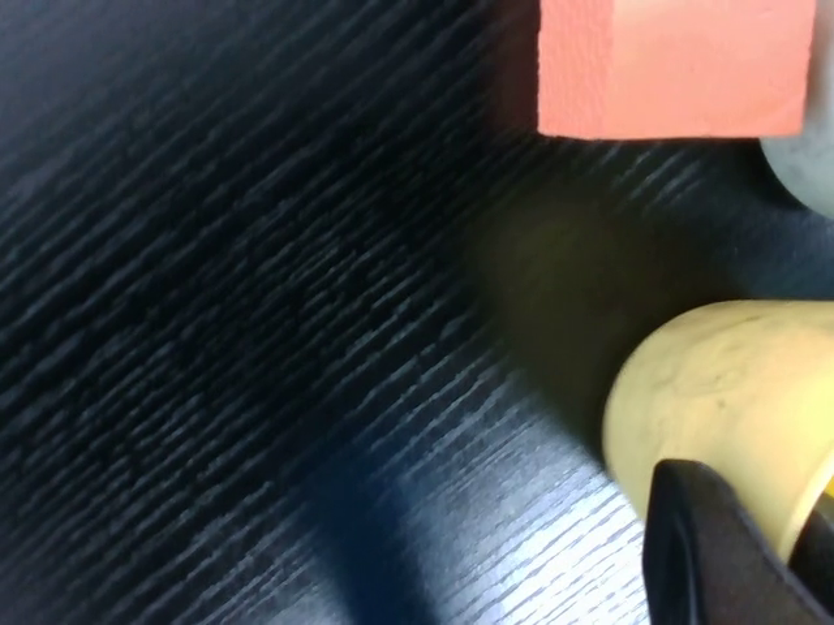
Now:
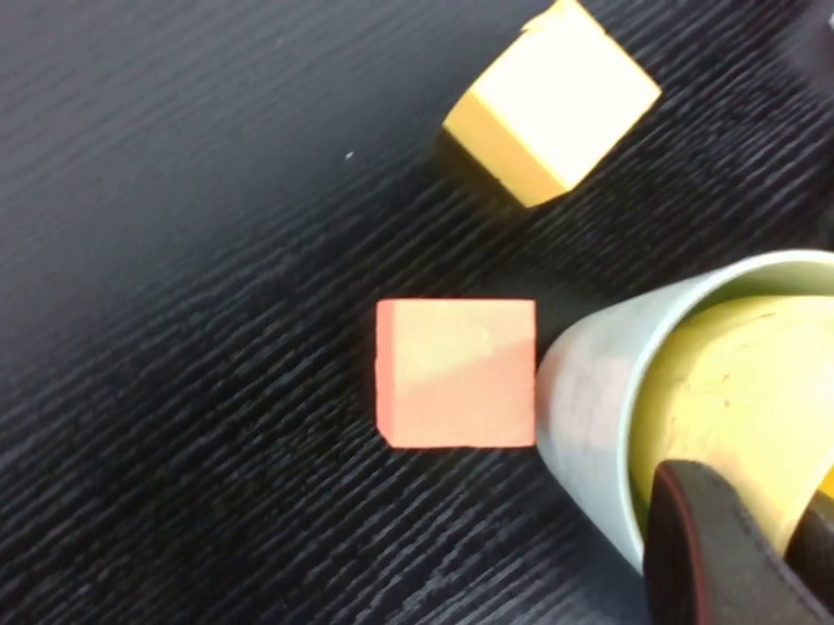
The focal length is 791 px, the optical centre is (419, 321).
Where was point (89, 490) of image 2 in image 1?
[158, 221]
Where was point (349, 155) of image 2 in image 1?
out of view
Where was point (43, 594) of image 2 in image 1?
[113, 358]
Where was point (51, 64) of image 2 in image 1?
out of view
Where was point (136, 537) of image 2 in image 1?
[227, 283]
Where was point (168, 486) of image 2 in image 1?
[265, 216]
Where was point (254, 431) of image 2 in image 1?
[374, 141]
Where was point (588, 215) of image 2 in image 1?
out of view
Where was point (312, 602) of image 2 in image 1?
on the gripper
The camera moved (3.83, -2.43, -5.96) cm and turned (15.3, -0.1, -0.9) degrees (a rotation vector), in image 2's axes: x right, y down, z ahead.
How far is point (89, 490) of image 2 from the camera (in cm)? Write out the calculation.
Same point in image 1: (158, 221)
Lens distortion: small
Corrected for the turn = (158, 221) rotated by (-15.3, 0.1, 0.9) degrees = (159, 429)
Parallax in x = 159 - 89 = 70 px
Pixels from centre = 159 - 419 = -260 px
Depth = (focal length * move right - pixels from centre * move ahead) / parallax = (791 * 3.83 - (-260) * (-5.96)) / 70 = (3029.53 - 1549.6) / 70 = 1479.93 / 70 = 21.1 cm
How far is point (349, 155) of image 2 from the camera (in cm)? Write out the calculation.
Same point in image 1: out of view, so can't triangulate
Depth by eye ~ 24.2 cm
